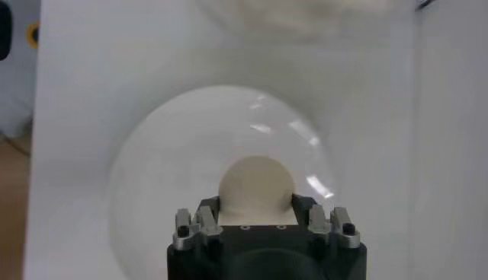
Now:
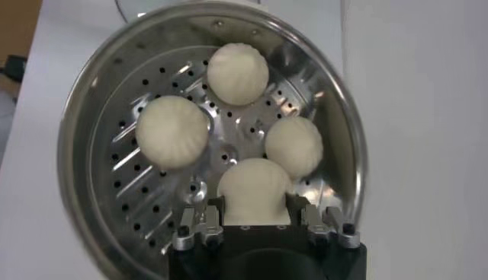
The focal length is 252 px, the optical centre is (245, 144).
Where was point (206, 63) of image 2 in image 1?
out of view
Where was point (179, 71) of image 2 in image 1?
out of view
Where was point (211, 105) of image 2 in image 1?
out of view
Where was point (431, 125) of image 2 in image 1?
out of view
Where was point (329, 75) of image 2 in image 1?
out of view
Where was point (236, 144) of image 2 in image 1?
out of view
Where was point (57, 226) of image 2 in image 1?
out of view
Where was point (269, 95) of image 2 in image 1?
out of view
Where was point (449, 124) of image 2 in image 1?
out of view
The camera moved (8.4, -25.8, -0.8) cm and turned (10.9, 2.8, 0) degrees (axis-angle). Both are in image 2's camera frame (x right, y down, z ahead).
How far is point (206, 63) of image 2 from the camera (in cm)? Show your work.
Same point in image 1: out of view, so can't triangulate
Estimated depth ≈ 32.0 cm
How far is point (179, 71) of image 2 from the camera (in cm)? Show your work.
Same point in image 1: out of view, so can't triangulate
Estimated depth ≈ 30.0 cm
